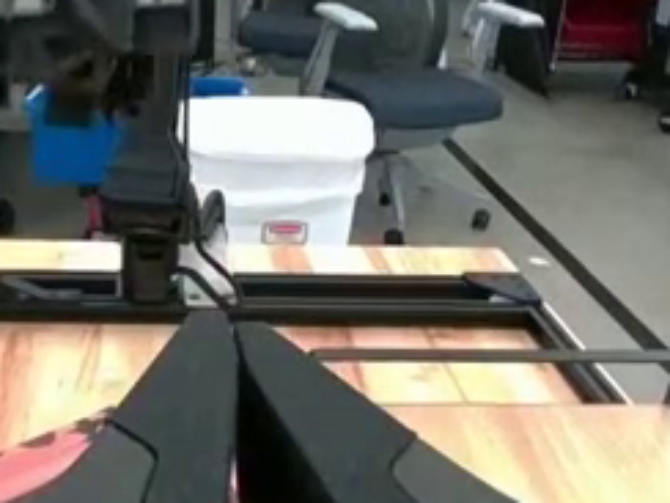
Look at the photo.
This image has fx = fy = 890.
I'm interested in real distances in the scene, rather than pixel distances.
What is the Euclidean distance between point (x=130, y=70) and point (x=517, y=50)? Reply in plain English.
A string stretched from point (x=130, y=70) to point (x=517, y=50) would measure 4.22 metres.

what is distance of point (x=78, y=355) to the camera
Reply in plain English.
The distance between the lens and point (x=78, y=355) is 0.76 metres.

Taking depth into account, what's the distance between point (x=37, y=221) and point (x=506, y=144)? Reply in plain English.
The segment joining point (x=37, y=221) and point (x=506, y=144) has a length of 2.07 metres.

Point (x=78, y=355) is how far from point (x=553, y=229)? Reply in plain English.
In the real scene, point (x=553, y=229) and point (x=78, y=355) are separated by 2.51 metres, point to point.

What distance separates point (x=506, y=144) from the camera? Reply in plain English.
The image puts point (x=506, y=144) at a depth of 3.87 metres.

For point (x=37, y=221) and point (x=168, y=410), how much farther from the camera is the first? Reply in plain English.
Seen from the camera, point (x=37, y=221) lies further off than point (x=168, y=410) by about 2.50 metres.

